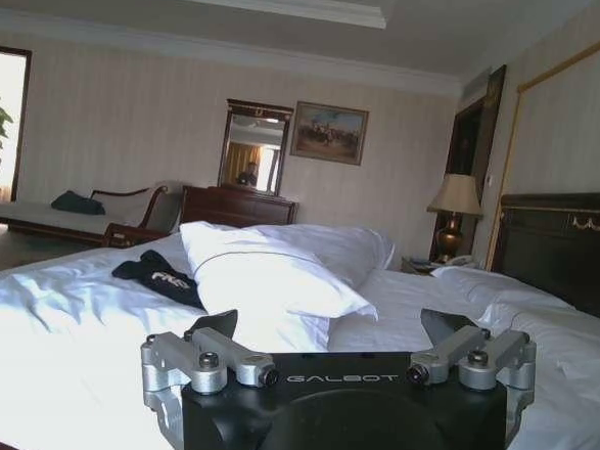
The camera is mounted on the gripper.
1. Could you estimate how far point column 278, row 53 is from the camera? Give it in feet. Roughly is fine. Number only.
14
2. In terms of distance to the camera, which is greater: the bed seen at column 60, row 323 or point column 102, row 144?
point column 102, row 144
3. Between point column 305, row 51 and point column 381, row 12, which is at greater depth?
point column 305, row 51
4. Looking at this photo, what's the depth of the shirt seen at column 159, row 276? Give it in feet. Roughly is fine. Number only.
4
5. How far off is point column 57, row 163 from whoever took this picture? Give it in feet. Roughly is fine. Number only.
15
